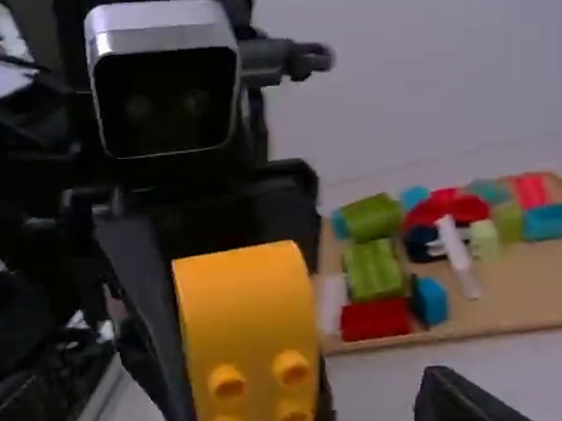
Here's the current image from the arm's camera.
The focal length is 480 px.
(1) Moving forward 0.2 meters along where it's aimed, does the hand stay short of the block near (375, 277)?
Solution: yes
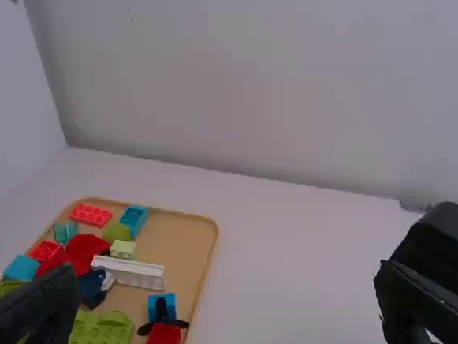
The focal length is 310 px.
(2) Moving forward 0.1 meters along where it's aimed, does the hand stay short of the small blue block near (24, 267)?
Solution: yes
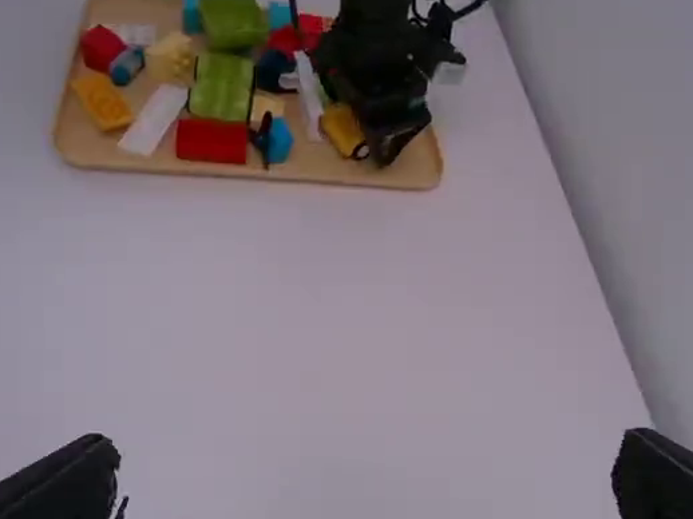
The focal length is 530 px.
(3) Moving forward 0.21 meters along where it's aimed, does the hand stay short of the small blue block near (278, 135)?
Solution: yes
